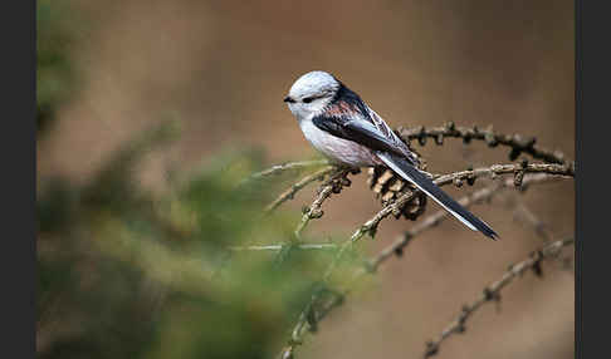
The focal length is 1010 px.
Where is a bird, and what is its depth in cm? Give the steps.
Position in the image: (362, 138)
Endpoints: (292, 85), (495, 239)
Size in pixels = √((495 - 292)² + (239 - 85)²) = 255 px
Actual size ≈ 12.8 cm
Depth = focal length · actual size / size in pixels = 1010 · 12.8 / 255 = 50.7 cm
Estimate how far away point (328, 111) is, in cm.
51.0
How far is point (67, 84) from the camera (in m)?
0.49
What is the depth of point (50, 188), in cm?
46.5
